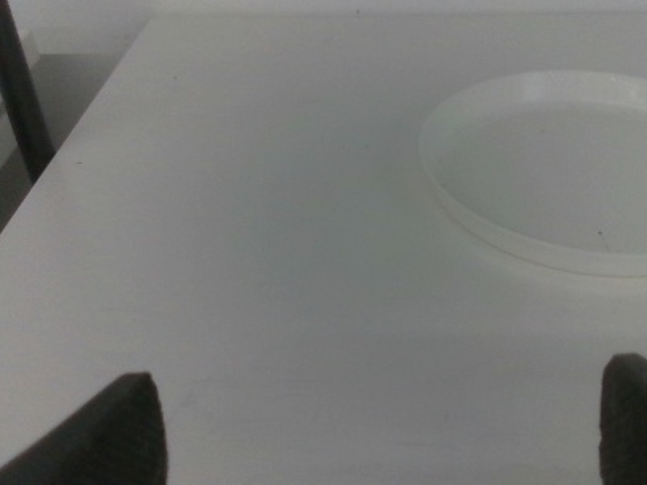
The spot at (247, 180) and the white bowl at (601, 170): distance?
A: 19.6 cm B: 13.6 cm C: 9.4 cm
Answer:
A
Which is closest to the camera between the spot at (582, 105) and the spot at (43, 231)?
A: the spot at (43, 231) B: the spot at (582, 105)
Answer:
A
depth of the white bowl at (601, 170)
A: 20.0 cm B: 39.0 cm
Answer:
B
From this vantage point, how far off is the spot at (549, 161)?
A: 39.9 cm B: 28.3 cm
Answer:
A
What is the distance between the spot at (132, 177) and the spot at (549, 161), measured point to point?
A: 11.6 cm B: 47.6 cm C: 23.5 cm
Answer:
C
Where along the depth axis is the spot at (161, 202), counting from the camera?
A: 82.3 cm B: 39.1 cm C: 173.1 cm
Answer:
B
